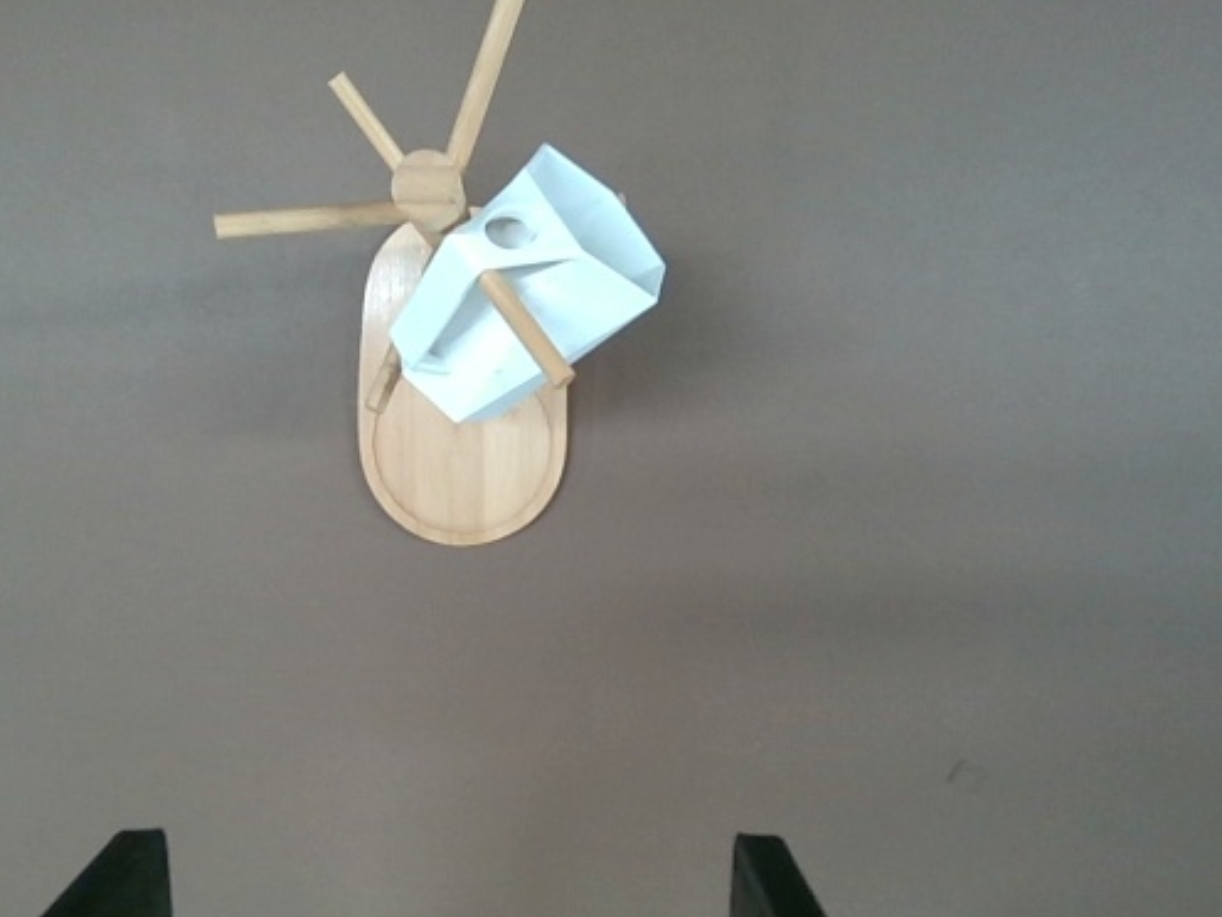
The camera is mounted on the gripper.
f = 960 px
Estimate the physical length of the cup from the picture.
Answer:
about 4.7 inches
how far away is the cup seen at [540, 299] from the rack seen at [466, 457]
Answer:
about 10.2 inches
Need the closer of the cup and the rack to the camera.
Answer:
the cup
